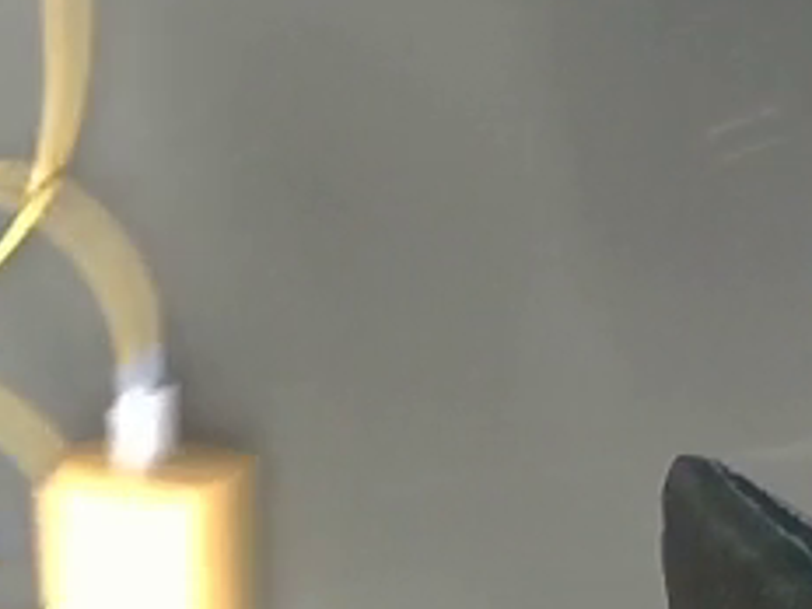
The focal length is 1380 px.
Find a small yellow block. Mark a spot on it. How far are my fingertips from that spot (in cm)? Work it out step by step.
Where the fingertips would meet: pixel (318, 485), depth ≈ 14.9 cm
Small yellow block: pixel (148, 547), depth ≈ 28.8 cm
Ahead = object depth - fingertip depth = 28.8 - 14.9 = 13.9 cm
Right of the fingertips ≈ -3.9 cm
Down from the fingertips ≈ 3.2 cm
Straight-line distance = √(ahead² + right² + down²) = √(13.9² + (-3.9)² + 3.2²) = 14.8 cm
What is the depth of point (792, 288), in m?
0.246
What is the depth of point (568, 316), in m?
0.266
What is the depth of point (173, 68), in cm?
29.8
